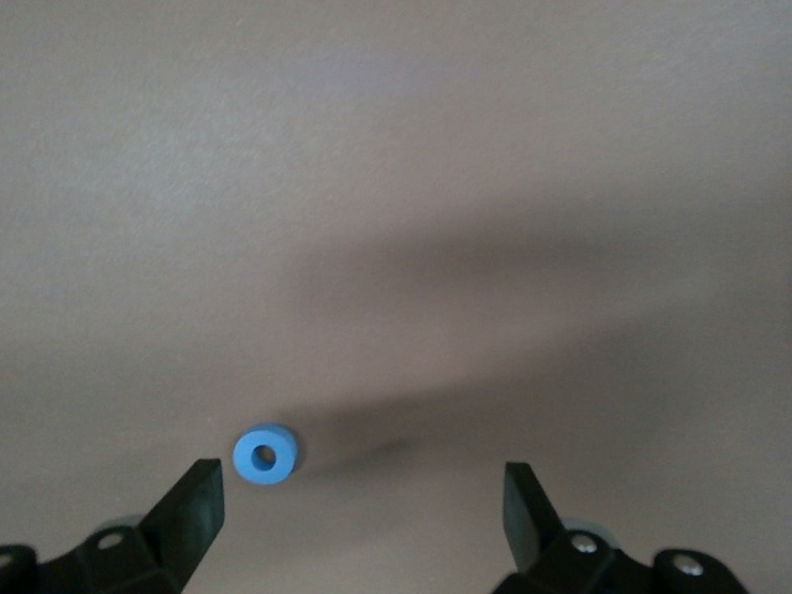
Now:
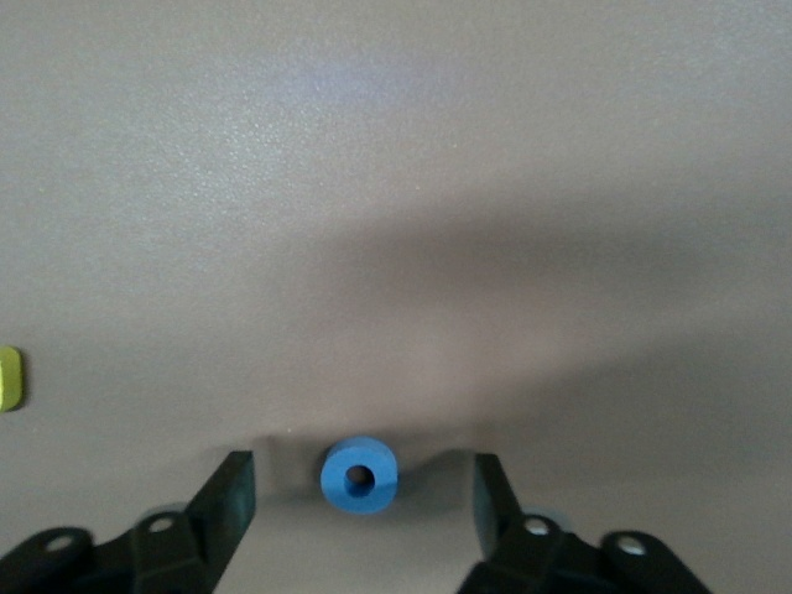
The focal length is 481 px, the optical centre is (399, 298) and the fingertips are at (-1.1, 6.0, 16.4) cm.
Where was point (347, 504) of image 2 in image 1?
[252, 475]
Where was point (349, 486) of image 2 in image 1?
[256, 461]
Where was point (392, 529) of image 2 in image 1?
[294, 494]
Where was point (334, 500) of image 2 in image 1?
[244, 472]
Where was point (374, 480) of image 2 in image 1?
[275, 457]
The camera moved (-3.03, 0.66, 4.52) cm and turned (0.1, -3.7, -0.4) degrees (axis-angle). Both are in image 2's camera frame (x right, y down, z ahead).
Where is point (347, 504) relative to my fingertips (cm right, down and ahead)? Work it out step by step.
Match in image 1: (252, 475)
Lens distortion: small
With the camera's turn undone = (252, 475) rotated by (-0.1, 3.7, 0.4) degrees = (284, 472)
Shift in x = 284 − 347 = -63 px
Pixels from centre = 284 − 399 = -115 px
Depth = (focal length × move right − pixels from centre × move ahead) / shift = (481 × (-3.03) − (-115) × 4.52) / (-63) = (-1457.43 − (-519.8)) / (-63) = -937.63 / (-63) = 14.9 cm
Right of the camera = (x − centre x) × depth / focal length = (347 − 399) × 14.9 / 481 = -1.6 cm
Down from the camera = (y − centre y) × depth / focal length = (504 − 298) × 14.9 / 481 = 6.4 cm
Offset = (right, down, depth) − fingertips = (-1.6, 6.4, 14.9) − (-1.1, 6.0, 16.4) = (-0.5, 0.4, -1.5) cm
Between the fingers? yes
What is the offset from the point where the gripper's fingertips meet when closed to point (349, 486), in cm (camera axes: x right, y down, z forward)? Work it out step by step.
Match in image 1: (256, 461)
Lens distortion: small
With the camera's turn undone = (256, 461) rotated by (-0.1, 3.7, 0.4) degrees = (288, 458)
Shift in x = 288 − 349 = -61 px
Pixels from centre = 288 − 399 = -111 px
Depth = (focal length × move right − pixels from centre × move ahead) / shift = (481 × (-3.03) − (-111) × 4.52) / (-61) = (-1457.43 − (-501.72)) / (-61) = -955.71 / (-61) = 15.7 cm
Right of the camera = (x − centre x) × depth / focal length = (349 − 399) × 15.7 / 481 = -1.6 cm
Down from the camera = (y − centre y) × depth / focal length = (486 − 298) × 15.7 / 481 = 6.1 cm
Offset = (right, down, depth) − fingertips = (-1.6, 6.1, 15.7) − (-1.1, 6.0, 16.4) = (-0.5, 0.1, -0.7) cm
Between the fingers? yes
